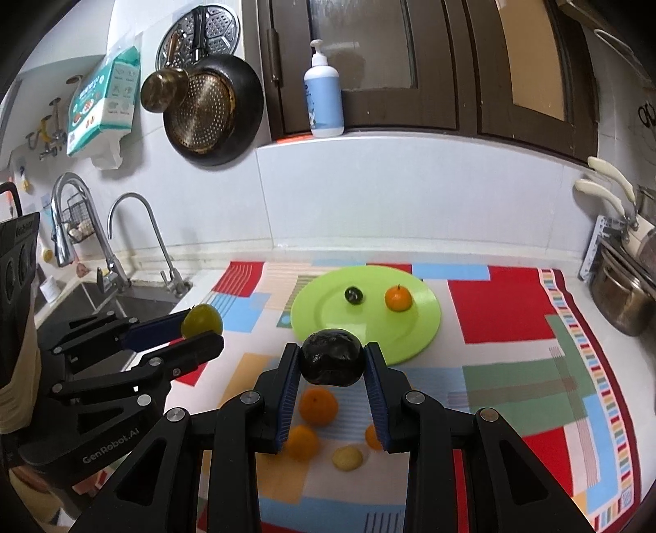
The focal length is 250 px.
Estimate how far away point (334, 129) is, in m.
0.372
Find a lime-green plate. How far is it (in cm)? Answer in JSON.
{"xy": [320, 306], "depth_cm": 39.5}
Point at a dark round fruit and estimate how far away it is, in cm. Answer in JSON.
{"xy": [333, 354], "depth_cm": 10.8}
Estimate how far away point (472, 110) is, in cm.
33.8
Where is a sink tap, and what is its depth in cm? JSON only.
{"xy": [176, 283], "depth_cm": 48.3}
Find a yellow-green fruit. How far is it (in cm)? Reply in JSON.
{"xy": [203, 319], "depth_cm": 14.1}
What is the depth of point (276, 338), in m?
0.356
